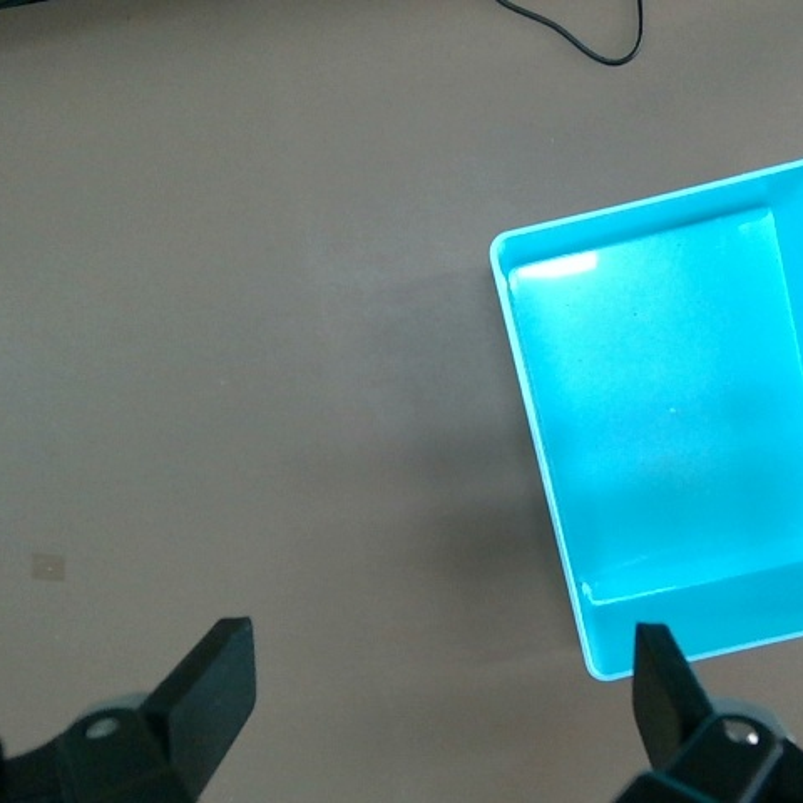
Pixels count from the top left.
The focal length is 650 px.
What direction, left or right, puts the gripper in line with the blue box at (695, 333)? Right.
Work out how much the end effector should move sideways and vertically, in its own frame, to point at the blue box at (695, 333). Right by 17.9 cm, up by 7.4 cm.
